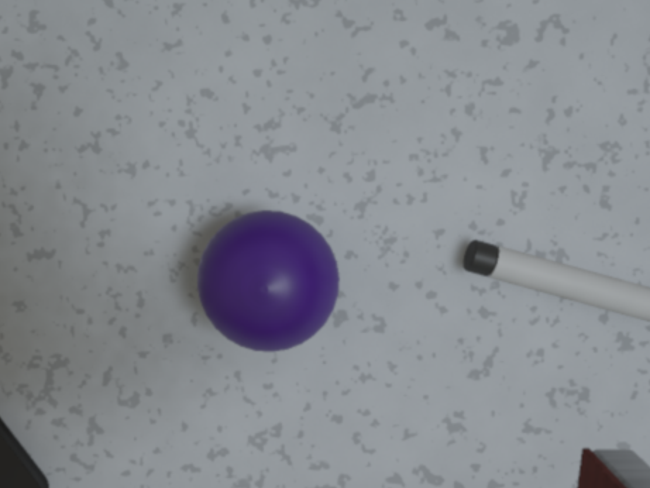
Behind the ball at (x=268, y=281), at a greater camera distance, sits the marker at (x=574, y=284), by 6 cm.
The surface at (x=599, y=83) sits 31 cm from the camera.
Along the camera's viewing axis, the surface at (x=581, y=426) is 32 cm out.
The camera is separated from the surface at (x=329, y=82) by 31 cm.
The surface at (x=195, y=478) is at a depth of 32 cm.
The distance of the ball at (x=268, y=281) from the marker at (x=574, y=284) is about 16 cm.
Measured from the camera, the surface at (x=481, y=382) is 32 cm away.
